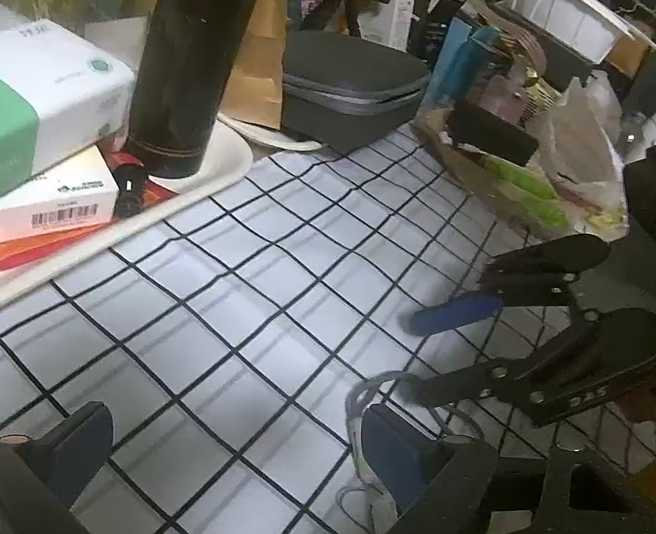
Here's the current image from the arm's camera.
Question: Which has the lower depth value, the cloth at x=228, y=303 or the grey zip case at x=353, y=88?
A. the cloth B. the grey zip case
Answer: A.

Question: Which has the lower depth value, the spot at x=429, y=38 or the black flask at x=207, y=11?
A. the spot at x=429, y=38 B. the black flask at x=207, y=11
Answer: B.

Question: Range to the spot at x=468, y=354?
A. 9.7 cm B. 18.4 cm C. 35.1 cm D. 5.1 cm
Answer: C.

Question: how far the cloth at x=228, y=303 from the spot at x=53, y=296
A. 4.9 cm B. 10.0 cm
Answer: B.

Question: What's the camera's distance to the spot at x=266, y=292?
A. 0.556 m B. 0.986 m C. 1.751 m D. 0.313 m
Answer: D.

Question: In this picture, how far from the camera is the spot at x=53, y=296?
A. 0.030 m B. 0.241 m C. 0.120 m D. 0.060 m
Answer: B.

